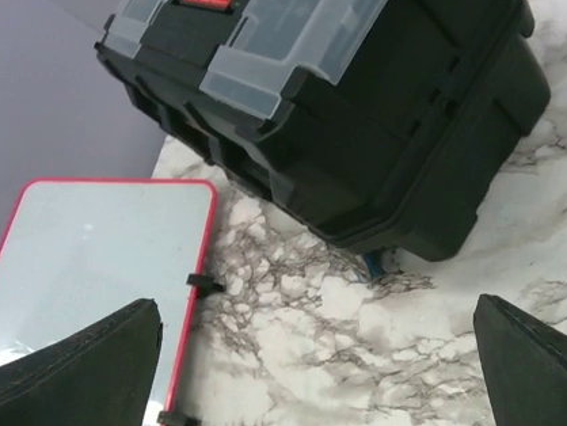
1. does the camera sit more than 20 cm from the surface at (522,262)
yes
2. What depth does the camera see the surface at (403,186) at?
approximately 34.2 cm
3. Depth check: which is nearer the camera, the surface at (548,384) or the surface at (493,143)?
the surface at (548,384)
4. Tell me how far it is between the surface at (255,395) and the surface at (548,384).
approximately 46.3 cm
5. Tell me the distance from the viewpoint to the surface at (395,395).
approximately 41.3 cm
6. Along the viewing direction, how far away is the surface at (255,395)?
approximately 52.3 cm
